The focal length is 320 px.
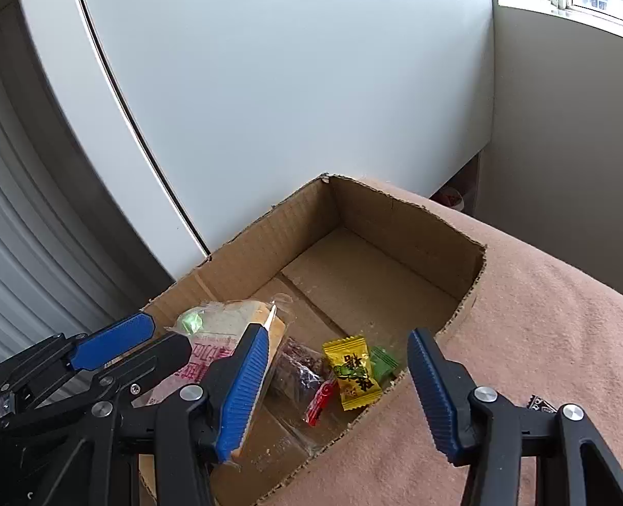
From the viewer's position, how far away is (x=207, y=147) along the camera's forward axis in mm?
236

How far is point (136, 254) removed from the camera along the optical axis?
359 millimetres

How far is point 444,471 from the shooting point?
0.494 ft

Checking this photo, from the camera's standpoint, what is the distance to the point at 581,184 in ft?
1.480

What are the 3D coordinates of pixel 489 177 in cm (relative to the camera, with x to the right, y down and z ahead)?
(42.3, -18.2, 65.4)

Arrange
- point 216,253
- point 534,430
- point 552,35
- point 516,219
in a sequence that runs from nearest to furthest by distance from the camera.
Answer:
point 534,430
point 216,253
point 552,35
point 516,219

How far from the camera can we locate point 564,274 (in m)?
0.211

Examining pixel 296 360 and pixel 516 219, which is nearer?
pixel 296 360

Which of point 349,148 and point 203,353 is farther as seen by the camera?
point 349,148

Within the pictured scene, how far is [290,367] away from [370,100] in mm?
292

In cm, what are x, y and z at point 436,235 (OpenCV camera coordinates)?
(8.9, -1.2, 21.3)

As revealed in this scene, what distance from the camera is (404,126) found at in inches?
15.17

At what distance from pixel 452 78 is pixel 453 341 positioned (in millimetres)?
408

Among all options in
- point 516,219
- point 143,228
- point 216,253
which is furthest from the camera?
point 516,219

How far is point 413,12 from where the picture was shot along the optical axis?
0.294 m

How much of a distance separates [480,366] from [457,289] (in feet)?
0.205

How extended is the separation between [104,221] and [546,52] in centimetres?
73.9

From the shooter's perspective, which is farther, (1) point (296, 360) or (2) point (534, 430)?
(1) point (296, 360)

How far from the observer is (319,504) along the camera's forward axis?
6.17 inches

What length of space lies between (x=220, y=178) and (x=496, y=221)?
2.333 feet

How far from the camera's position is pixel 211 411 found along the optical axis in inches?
2.91

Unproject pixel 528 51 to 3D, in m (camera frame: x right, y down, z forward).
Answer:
(0.394, -0.376, 0.390)

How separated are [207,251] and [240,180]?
7.2cm
